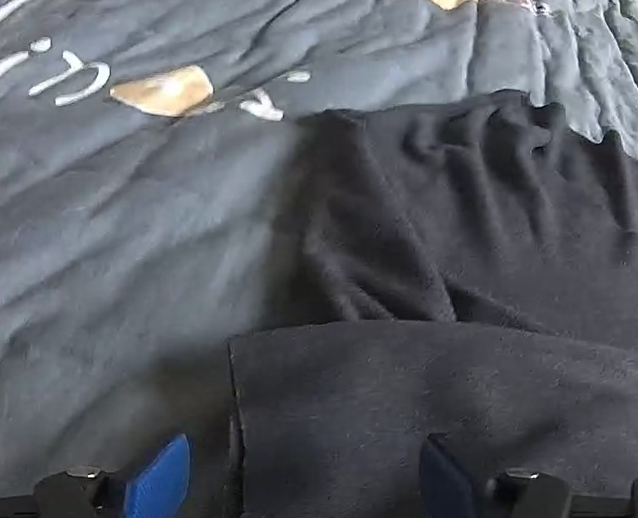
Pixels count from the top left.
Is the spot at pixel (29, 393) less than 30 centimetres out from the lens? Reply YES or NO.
YES
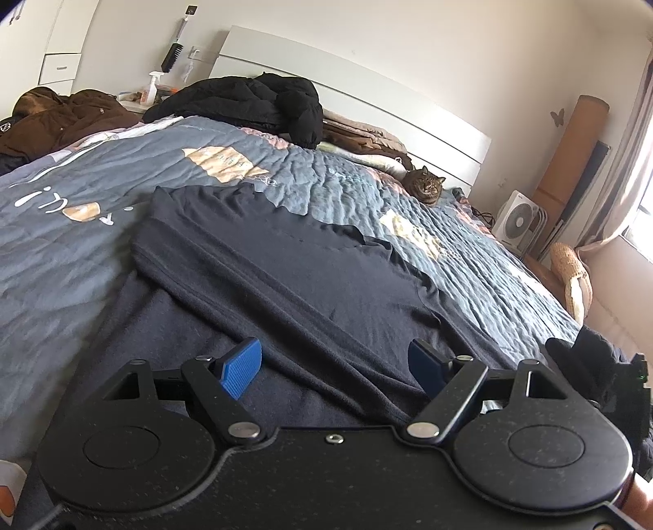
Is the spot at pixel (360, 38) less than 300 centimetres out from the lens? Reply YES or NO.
YES
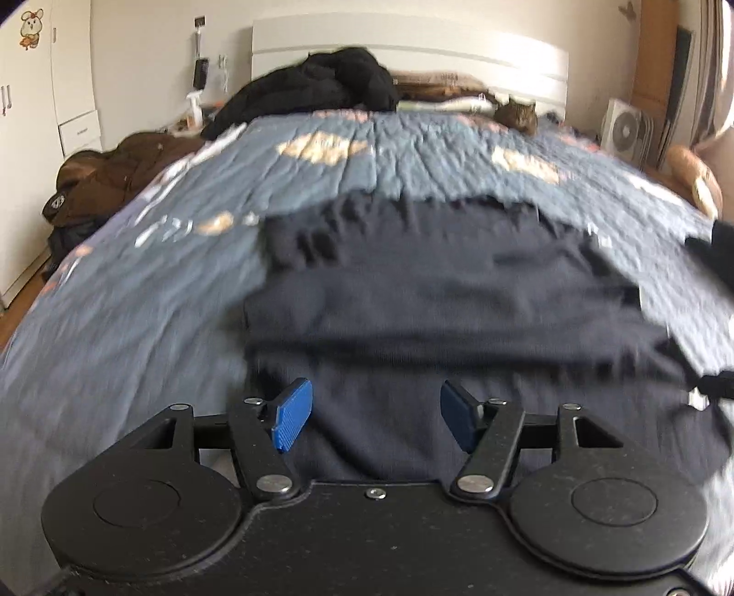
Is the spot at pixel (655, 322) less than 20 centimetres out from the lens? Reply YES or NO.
NO
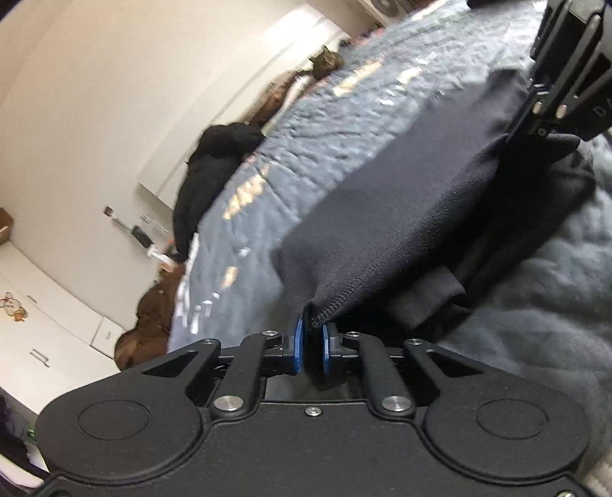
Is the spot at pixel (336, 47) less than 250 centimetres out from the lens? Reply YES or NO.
YES
